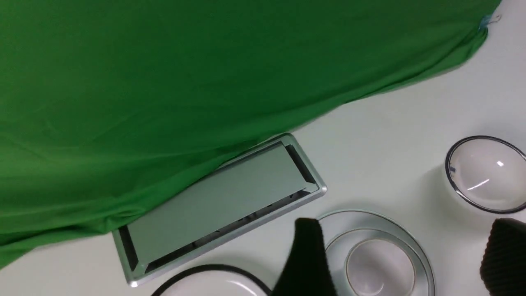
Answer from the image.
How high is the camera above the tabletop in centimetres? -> The camera is at 49.3 centimetres.
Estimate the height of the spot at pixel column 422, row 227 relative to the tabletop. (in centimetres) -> It's 0.0 centimetres up.
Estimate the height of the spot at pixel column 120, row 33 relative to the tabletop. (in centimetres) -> It's 25.5 centimetres up.
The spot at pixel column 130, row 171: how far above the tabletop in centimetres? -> It's 6.1 centimetres up.
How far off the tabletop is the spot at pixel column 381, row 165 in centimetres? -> Its height is 0.0 centimetres.
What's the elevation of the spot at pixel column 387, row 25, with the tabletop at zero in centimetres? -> Its height is 12.9 centimetres.
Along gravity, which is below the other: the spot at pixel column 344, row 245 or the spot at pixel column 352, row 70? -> It's the spot at pixel column 344, row 245.
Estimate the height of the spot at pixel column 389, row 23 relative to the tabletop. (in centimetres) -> Its height is 13.1 centimetres.
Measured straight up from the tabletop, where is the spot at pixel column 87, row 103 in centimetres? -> Its height is 19.3 centimetres.
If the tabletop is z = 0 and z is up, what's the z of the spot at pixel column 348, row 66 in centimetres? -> Its height is 7.9 centimetres.
